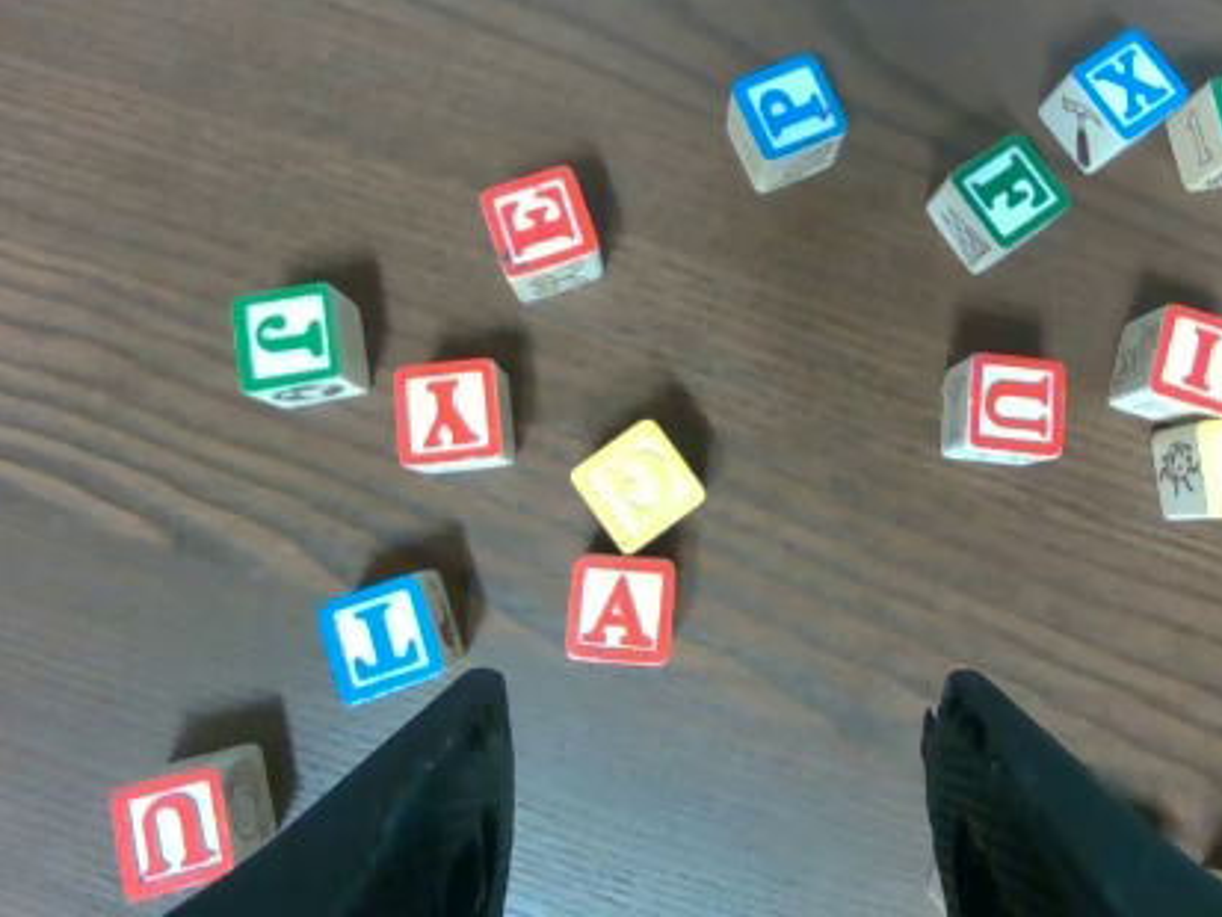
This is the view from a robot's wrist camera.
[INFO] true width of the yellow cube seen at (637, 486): 0.030 meters
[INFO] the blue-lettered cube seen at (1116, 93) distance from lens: 0.314 meters
